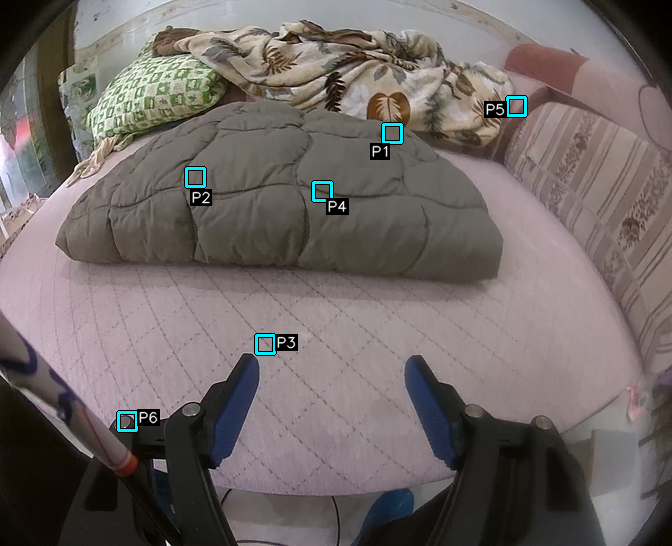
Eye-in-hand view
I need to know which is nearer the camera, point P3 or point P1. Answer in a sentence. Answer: It's point P3.
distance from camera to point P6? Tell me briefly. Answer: 5.9 cm from the camera.
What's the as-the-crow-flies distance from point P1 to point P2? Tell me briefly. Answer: Best guess: 24.6 cm.
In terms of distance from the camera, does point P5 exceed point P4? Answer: Yes.
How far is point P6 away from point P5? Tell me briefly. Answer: roughly 97.6 cm
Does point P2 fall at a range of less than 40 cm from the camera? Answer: Yes.
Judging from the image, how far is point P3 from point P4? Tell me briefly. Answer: Estimated: 12.8 cm.
